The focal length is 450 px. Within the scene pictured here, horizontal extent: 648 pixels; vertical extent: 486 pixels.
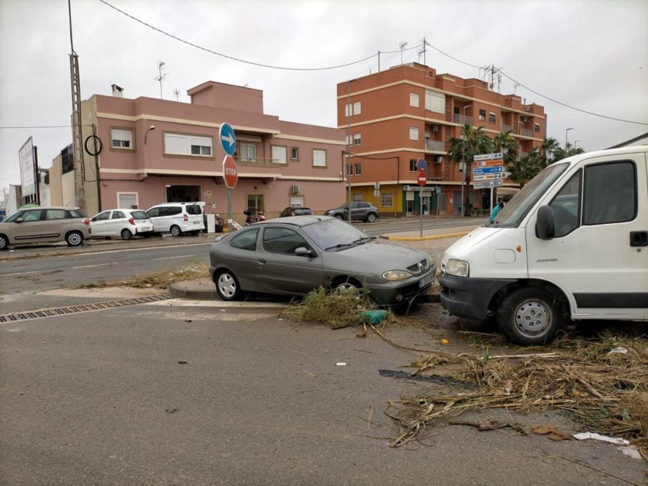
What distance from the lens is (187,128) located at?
2944cm

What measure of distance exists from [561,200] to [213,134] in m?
28.8

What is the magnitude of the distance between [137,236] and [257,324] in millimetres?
20886

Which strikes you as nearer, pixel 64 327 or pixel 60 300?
pixel 64 327

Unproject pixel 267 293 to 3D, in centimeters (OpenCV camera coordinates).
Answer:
(-95, 85, 758)

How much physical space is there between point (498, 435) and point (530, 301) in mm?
2118

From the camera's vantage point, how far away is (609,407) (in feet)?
11.5

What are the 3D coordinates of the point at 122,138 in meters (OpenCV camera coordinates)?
(-12.52, -6.45, 27.70)

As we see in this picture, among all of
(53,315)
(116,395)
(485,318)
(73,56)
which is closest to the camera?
(116,395)

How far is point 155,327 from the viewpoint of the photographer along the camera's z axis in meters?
6.44

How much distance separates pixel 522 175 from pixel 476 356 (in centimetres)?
5362

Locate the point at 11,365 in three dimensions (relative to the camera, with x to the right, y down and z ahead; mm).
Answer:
(-3512, 1370, 5016)

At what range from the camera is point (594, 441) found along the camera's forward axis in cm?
310

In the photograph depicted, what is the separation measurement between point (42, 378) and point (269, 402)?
8.24 feet

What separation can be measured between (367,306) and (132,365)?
3.07 metres

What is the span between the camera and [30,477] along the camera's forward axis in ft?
9.49

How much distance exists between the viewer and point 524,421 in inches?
134

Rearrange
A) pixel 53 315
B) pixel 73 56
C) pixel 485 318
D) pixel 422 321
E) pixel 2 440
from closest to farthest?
pixel 2 440 → pixel 485 318 → pixel 422 321 → pixel 53 315 → pixel 73 56

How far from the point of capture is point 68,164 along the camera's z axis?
34.0 meters

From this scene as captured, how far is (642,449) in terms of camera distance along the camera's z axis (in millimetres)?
2949

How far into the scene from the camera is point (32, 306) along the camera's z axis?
817 centimetres

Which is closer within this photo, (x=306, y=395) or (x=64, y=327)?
(x=306, y=395)

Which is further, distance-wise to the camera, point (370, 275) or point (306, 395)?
point (370, 275)
